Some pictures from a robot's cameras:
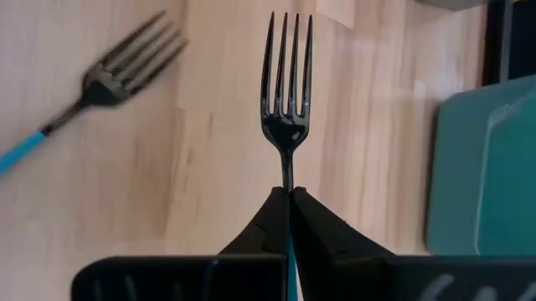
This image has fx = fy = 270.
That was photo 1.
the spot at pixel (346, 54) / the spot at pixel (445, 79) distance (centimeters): 16.2
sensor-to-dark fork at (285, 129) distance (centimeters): 11.2
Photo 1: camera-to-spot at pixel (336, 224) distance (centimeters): 7.4
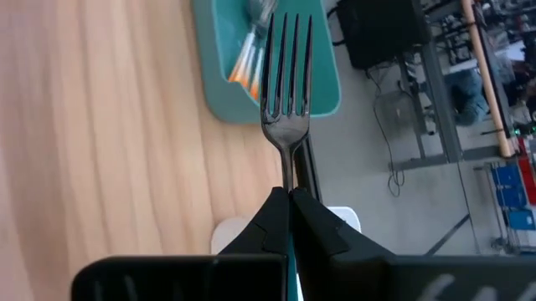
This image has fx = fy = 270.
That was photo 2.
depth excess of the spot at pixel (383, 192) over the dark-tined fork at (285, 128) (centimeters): 212.4
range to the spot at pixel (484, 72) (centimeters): 190.7
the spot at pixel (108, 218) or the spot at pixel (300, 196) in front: spot at pixel (300, 196)
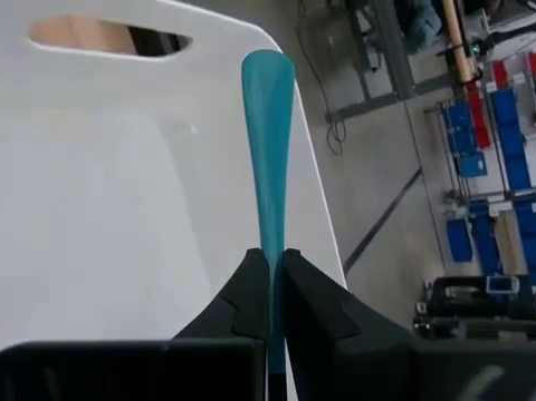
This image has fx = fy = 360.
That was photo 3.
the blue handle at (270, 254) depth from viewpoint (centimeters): 10.2
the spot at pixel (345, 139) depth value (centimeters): 264.0
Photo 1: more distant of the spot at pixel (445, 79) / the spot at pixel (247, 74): spot at pixel (445, 79)
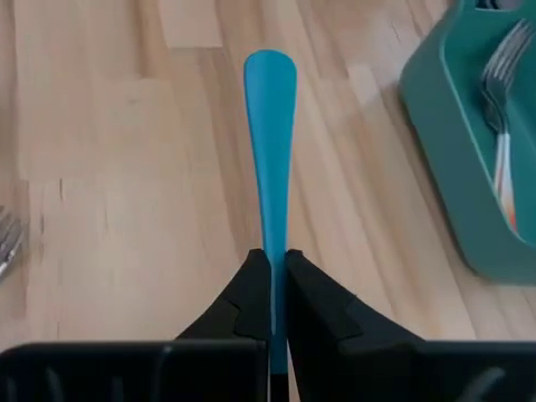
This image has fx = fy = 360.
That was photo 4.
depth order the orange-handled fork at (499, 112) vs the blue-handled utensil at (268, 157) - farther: orange-handled fork
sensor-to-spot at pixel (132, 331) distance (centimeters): 17.8
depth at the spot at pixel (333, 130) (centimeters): 26.2
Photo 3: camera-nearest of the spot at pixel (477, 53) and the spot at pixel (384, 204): spot at pixel (477, 53)
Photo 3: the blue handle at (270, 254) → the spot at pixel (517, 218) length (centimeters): 563.2
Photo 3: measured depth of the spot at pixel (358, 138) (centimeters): 287.5
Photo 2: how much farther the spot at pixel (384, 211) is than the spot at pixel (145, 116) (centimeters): 196.5
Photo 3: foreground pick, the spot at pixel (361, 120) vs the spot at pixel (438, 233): spot at pixel (361, 120)
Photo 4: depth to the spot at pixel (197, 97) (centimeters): 23.8
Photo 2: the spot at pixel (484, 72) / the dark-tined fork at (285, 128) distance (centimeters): 242.7
